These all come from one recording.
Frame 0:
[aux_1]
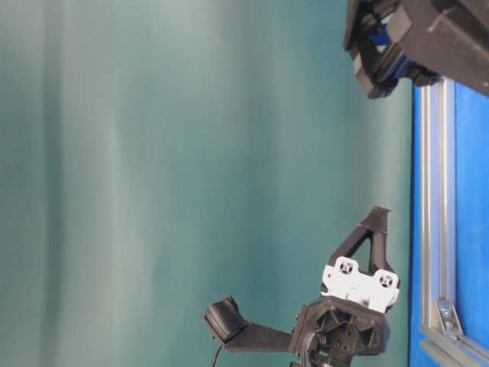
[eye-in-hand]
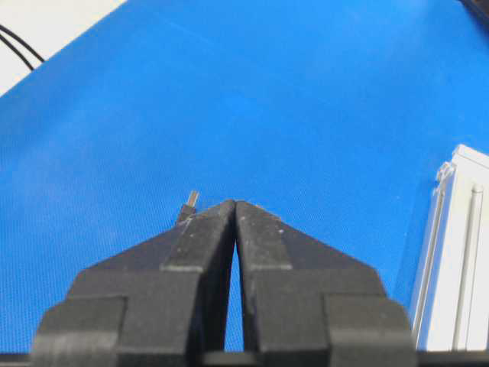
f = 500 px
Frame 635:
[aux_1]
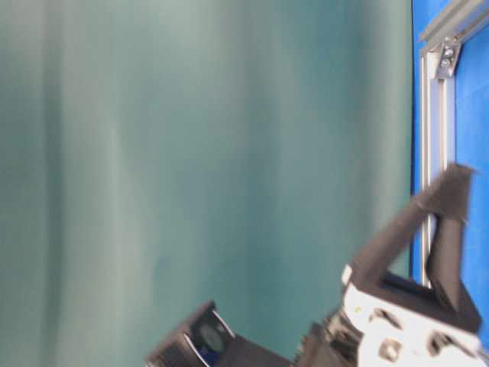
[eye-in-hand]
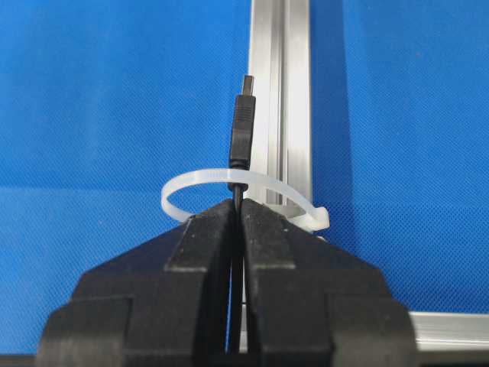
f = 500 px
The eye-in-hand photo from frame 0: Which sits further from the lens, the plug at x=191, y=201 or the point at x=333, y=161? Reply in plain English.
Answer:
Of the point at x=333, y=161 and the plug at x=191, y=201, the more distant from the viewpoint is the point at x=333, y=161.
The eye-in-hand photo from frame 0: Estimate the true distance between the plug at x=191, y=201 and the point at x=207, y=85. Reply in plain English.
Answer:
The straight-line distance between the plug at x=191, y=201 and the point at x=207, y=85 is 10.9 cm.
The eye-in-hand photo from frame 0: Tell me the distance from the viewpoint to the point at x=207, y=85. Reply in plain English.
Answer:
The estimated depth of the point at x=207, y=85 from the camera is 35.4 cm.
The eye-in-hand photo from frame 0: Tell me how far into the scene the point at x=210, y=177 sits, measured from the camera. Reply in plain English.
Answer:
The point at x=210, y=177 sits 29.8 cm from the camera.
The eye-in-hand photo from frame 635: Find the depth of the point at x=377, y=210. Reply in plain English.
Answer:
The distance from the camera to the point at x=377, y=210 is 23.5 cm.
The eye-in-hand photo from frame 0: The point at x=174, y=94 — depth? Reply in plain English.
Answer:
From where the picture was taken, the point at x=174, y=94 is about 34.1 cm away.
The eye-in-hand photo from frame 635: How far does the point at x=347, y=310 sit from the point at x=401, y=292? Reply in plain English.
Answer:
Measured in 3D, the distance from the point at x=401, y=292 to the point at x=347, y=310 is 16.0 cm.
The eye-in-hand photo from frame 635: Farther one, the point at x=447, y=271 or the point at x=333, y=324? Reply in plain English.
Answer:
Measured from the camera, the farther of the point at x=447, y=271 and the point at x=333, y=324 is the point at x=447, y=271.
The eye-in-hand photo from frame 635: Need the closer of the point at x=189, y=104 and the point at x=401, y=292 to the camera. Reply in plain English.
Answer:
Comparing the point at x=189, y=104 with the point at x=401, y=292, the nearer to the camera is the point at x=401, y=292.
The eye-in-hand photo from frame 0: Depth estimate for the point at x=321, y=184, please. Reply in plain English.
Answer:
From the lens, the point at x=321, y=184 is about 31.2 cm away.
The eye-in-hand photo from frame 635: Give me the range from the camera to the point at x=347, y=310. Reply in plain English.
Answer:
By my estimate, the point at x=347, y=310 is 7.0 cm from the camera.
